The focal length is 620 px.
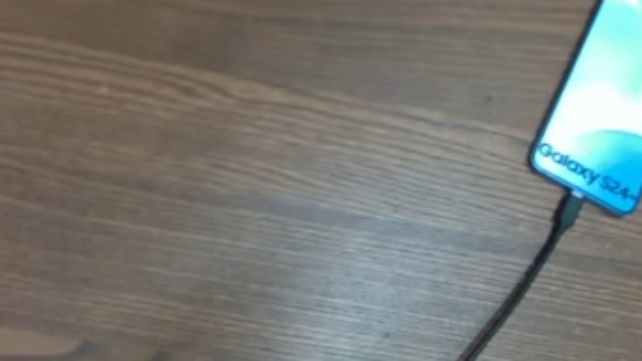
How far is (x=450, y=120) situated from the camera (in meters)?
0.381

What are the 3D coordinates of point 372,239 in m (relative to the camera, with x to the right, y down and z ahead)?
(0.031, 0.034, 0.359)

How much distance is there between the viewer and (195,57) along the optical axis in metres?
0.380

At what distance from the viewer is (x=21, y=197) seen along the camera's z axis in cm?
35.4

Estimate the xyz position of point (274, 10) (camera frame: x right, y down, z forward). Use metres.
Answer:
(-0.027, -0.106, 0.391)

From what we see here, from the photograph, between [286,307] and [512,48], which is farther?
[512,48]

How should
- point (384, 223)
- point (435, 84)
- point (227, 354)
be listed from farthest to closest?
point (435, 84) > point (384, 223) > point (227, 354)

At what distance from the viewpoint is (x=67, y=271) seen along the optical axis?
346 millimetres

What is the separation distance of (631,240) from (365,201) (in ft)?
0.566

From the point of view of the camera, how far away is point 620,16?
39.8 cm

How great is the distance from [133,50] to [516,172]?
0.798 feet

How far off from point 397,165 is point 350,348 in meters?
0.111

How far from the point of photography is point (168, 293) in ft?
1.133

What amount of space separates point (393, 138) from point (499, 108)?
0.241 ft

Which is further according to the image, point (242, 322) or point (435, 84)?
point (435, 84)

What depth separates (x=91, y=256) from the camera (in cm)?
34.8

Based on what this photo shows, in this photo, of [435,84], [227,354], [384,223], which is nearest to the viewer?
[227,354]

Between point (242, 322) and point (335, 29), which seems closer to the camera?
point (242, 322)

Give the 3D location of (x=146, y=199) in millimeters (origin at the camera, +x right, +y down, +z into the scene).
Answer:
(-96, 11, 357)

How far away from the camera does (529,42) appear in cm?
39.8

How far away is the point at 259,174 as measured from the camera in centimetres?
36.5

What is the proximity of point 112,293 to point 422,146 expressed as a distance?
194mm

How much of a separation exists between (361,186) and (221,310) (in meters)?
0.106
